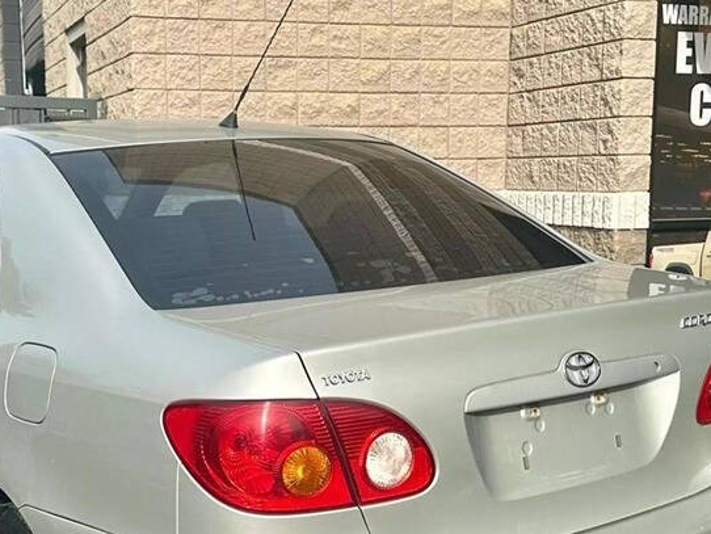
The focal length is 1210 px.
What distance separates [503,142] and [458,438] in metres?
7.12

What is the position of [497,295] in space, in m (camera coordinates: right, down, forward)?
(0.34, 0.07, 2.98)

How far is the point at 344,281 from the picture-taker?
3.03 meters

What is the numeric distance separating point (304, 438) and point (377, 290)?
2.31 ft

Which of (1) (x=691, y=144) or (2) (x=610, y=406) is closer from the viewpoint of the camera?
(2) (x=610, y=406)

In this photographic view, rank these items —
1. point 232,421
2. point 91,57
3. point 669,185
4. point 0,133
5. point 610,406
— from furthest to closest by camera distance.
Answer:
point 91,57, point 669,185, point 0,133, point 610,406, point 232,421

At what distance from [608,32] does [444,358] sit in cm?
602

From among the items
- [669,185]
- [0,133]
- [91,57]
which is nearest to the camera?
[0,133]

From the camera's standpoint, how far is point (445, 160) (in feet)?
30.3

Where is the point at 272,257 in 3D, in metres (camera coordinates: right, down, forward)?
(-0.21, -0.02, 3.07)

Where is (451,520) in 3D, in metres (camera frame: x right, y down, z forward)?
(0.20, 0.53, 2.52)

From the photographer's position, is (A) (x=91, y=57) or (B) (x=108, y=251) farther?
(A) (x=91, y=57)

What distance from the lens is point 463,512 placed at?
254 cm

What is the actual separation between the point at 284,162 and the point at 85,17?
23.1ft

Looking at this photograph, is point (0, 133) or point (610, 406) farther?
point (0, 133)

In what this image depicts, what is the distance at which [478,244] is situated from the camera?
11.5ft

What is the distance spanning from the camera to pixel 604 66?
8177 mm

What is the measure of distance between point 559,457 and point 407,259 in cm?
77

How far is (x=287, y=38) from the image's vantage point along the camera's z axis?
8.77 metres

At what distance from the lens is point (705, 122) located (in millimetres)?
8239

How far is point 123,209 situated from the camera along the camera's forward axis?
3.10 meters

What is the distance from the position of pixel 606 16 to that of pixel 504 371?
19.7ft

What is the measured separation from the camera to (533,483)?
2659 millimetres
